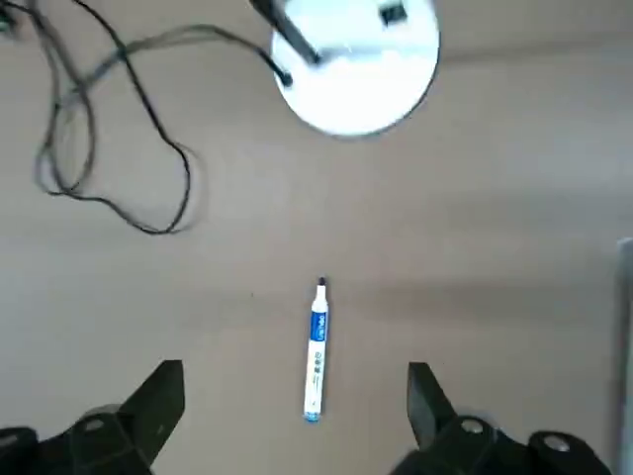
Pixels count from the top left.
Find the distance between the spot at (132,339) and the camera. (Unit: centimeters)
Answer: 39.4 centimeters, roughly.
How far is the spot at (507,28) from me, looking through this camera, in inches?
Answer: The depth is 12.1 inches.
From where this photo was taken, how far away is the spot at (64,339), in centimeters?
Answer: Depth: 40.8 centimeters.
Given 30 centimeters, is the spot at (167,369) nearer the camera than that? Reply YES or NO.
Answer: YES
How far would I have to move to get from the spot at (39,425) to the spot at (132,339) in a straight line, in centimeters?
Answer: Roughly 16.0 centimeters in a straight line.
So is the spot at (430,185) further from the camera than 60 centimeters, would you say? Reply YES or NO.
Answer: NO
